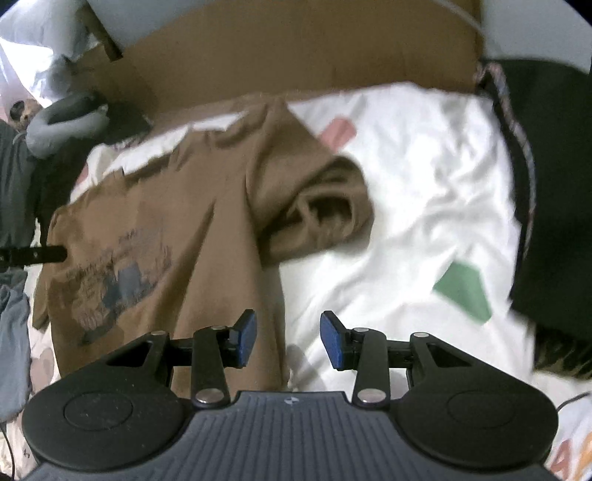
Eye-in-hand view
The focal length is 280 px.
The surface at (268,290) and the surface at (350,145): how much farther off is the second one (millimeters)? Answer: 55
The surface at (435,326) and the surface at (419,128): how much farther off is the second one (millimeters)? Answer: 87
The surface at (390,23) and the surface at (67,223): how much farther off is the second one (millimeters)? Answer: 169
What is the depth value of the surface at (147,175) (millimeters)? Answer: 400
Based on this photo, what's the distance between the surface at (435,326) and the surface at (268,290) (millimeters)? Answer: 142
